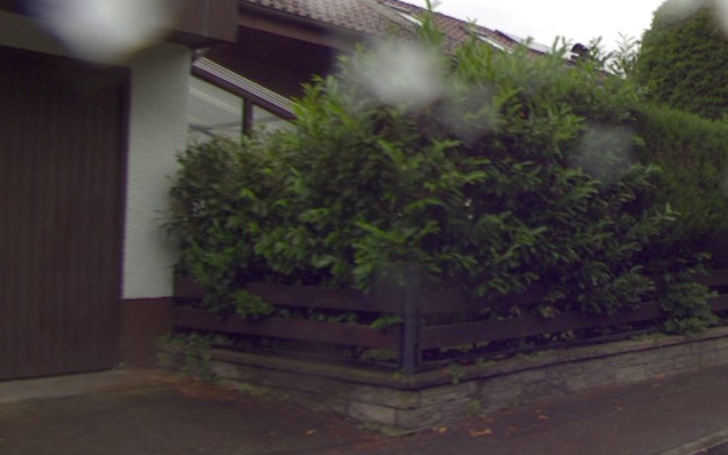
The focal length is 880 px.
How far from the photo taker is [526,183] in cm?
603

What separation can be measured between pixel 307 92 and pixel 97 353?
268 cm

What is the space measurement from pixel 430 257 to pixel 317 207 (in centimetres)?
82

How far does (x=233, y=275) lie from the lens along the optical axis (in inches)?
273

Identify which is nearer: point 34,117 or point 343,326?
point 343,326

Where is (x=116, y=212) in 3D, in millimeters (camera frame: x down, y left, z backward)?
(-116, 1864, -7196)

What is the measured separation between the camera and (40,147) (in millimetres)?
6862

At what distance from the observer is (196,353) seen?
275 inches

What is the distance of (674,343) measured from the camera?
7.41 meters

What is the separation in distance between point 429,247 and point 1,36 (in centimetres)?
333

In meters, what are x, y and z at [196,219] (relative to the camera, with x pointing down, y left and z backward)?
(-0.07, 1.34, -7.63)

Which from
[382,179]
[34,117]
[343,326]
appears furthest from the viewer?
[34,117]

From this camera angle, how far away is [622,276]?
6876 mm

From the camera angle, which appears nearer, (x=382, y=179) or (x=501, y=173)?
(x=382, y=179)

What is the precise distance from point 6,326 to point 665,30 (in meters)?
7.23

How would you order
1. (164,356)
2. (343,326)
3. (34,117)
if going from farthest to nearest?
(164,356)
(34,117)
(343,326)

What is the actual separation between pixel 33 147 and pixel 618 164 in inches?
173

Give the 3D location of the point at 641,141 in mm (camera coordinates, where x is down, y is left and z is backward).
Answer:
(-676, -2276, -6986)

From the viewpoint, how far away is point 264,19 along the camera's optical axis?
495 inches

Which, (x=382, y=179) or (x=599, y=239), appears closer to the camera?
(x=382, y=179)

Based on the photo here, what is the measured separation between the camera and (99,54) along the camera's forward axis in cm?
710

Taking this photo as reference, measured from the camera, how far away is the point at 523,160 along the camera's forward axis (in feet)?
19.7

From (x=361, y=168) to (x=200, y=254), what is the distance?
1854 millimetres
